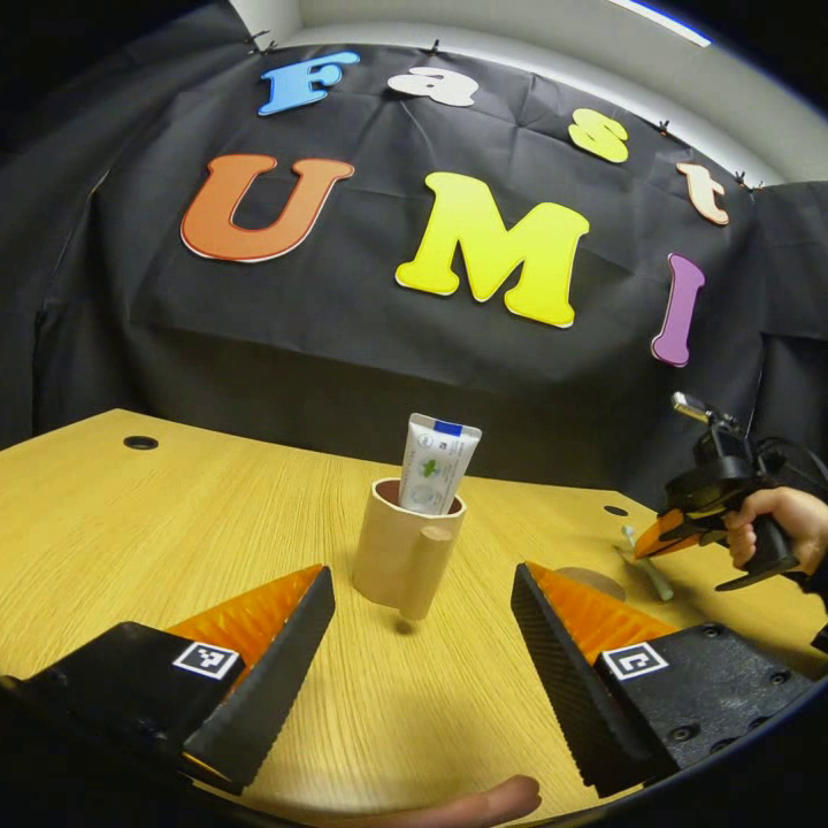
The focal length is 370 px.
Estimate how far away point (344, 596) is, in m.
0.244
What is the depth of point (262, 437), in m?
0.577
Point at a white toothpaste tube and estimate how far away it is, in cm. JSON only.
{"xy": [442, 441], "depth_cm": 23.7}
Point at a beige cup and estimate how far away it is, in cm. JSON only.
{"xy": [406, 538], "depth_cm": 24.4}
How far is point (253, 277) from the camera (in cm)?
51.9
